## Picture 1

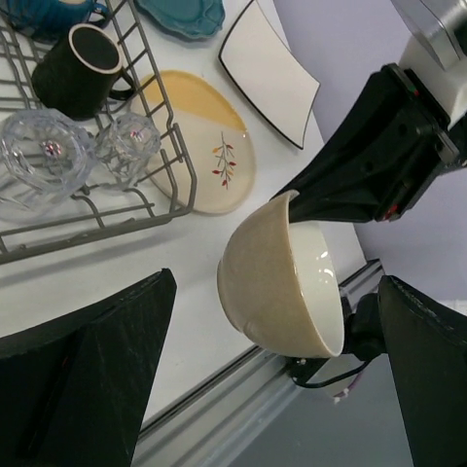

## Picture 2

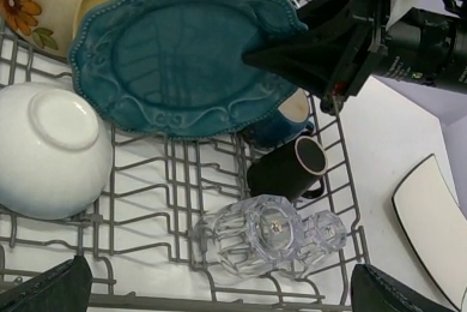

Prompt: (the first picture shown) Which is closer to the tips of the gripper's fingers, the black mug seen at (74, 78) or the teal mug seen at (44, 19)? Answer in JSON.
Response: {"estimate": "black mug"}

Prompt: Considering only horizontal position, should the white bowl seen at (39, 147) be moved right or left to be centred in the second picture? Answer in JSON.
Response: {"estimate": "right"}

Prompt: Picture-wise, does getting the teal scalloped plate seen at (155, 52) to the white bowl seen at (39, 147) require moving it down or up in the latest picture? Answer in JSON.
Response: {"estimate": "down"}

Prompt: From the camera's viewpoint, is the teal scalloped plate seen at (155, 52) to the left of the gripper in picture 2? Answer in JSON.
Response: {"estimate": true}

